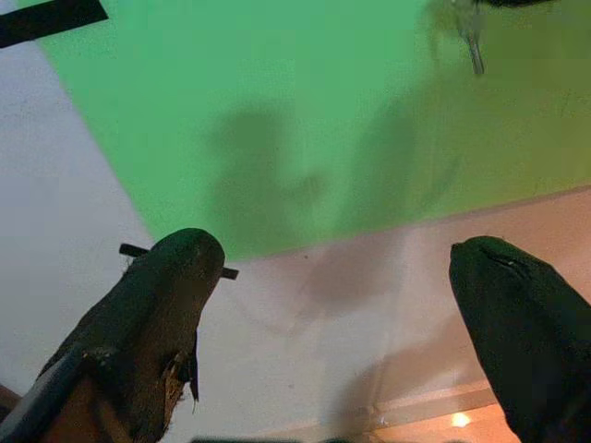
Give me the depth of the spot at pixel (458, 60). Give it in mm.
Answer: ~298 millimetres
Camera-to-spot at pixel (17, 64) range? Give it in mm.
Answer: ~249 millimetres
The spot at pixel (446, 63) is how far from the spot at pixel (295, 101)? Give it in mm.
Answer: ~125 millimetres
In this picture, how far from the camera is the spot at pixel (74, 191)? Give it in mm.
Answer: ~322 millimetres
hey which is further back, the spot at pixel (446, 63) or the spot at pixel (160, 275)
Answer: the spot at pixel (446, 63)
